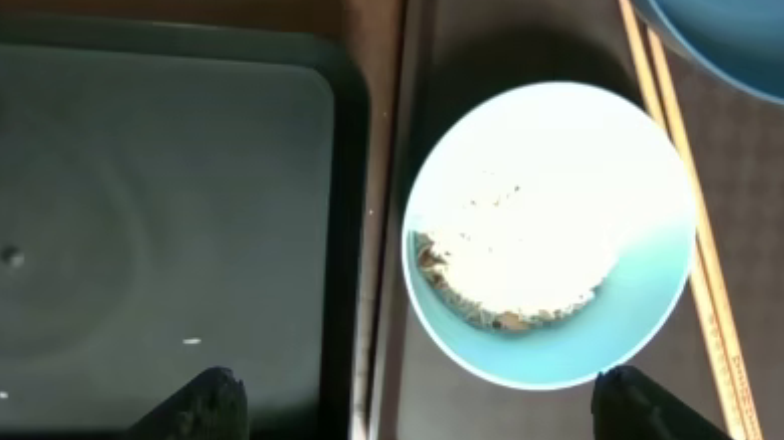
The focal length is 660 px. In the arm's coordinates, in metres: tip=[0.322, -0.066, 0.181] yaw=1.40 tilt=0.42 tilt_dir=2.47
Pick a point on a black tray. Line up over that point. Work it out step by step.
Black tray: at (69, 185)
Where the gripper would land: (317, 210)
Offset right in the picture ≈ -0.097 m
Offset up in the picture ≈ 0.012 m
Picture right, in the arm's axes = (cos(yaw), sin(yaw)) = (cos(1.40), sin(1.40)) = (0.170, 0.985)
Picture up, in the arm's axes = (-sin(yaw), cos(yaw)) = (-0.985, 0.170)
Move = offset right * picture right + offset up * picture up = -0.097 * (0.170, 0.985) + 0.012 * (-0.985, 0.170) = (-0.028, -0.094) m
New position = tip + move = (0.322, -0.066) + (-0.028, -0.094) = (0.294, -0.160) m
Length of the move = sqrt((-0.028)^2 + (-0.094)^2) = 0.098 m
Lined up to begin with (within 0.02 m)? 0.098 >= 0.02, so no
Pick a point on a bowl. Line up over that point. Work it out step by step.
Bowl: at (573, 141)
Where the gripper would land: (317, 210)
Offset right in the picture ≈ 0.105 m
Offset up in the picture ≈ 0.030 m
Picture right, in the arm's axes = (cos(yaw), sin(yaw)) = (cos(1.40), sin(1.40)) = (0.170, 0.985)
Picture up, in the arm's axes = (-sin(yaw), cos(yaw)) = (-0.985, 0.170)
Move = offset right * picture right + offset up * picture up = 0.105 * (0.170, 0.985) + 0.030 * (-0.985, 0.170) = (-0.012, 0.109) m
New position = tip + move = (0.322, -0.066) + (-0.012, 0.109) = (0.310, 0.043) m
Length of the move = sqrt((-0.012)^2 + 0.109^2) = 0.110 m
Lined up to begin with (within 0.02 m)? 0.110 >= 0.02, so no
